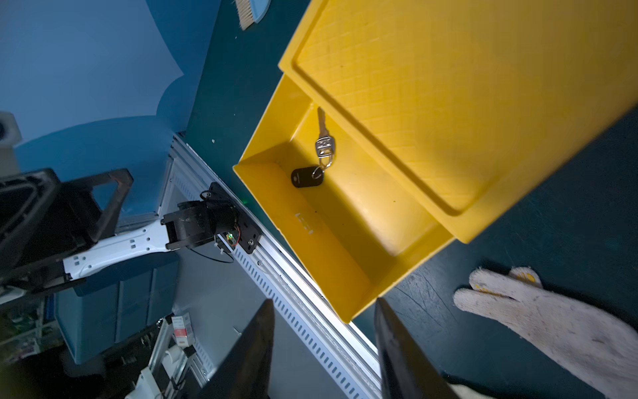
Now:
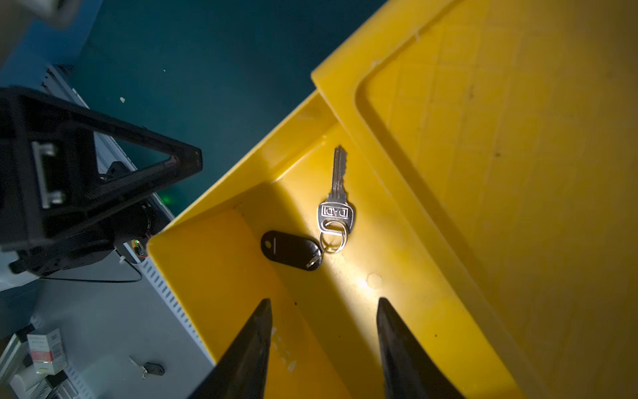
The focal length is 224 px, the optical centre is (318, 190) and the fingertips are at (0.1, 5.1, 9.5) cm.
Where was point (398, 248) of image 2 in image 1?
[361, 154]
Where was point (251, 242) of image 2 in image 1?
[286, 180]
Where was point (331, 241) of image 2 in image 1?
[325, 162]
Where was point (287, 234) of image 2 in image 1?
[303, 168]
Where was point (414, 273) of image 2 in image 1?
[373, 166]
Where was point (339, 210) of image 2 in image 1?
[325, 142]
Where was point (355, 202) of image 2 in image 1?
[333, 135]
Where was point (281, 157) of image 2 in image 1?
[291, 123]
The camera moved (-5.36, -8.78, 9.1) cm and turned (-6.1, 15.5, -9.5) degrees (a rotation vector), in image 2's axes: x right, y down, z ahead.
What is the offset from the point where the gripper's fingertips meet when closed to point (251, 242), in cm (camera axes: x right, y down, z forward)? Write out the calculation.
Match in image 1: (286, 180)
Lens distortion: small
Without the rotation = (286, 180) rotated by (6.1, -15.5, 9.5) degrees = (224, 143)
Parallax in y = 143 - 242 = -99 px
Pixels from centre = 143 - 190 = -47 px
Depth = (focal length * move down - pixels from centre * move ahead) / parallax = (224 * (-8.78) - (-47) * 9.1) / (-99) = (-1966.72 - (-427.7)) / (-99) = -1539.02 / (-99) = 15.5 cm
Right of the camera: about -4.7 cm
Down from the camera: about 3.4 cm
From the fingertips = (right, down, depth) - fingertips = (-4.7, 3.4, 15.5) - (0.1, 5.1, 9.5) = (-4.8, -1.7, 6.0) cm
Between the fingers? no
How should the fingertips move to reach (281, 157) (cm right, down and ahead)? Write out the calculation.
Match in image 1: (291, 123)
Lens distortion: small, but non-square pixels can throw off triangulation
Depth: about 12.6 cm
Right of the camera: about -2.1 cm
Down from the camera: about -1.7 cm
From the fingertips = (right, down, depth) - fingertips = (-2.1, -1.7, 12.6) - (0.1, 5.1, 9.5) = (-2.2, -6.8, 3.1) cm
Between the fingers? no
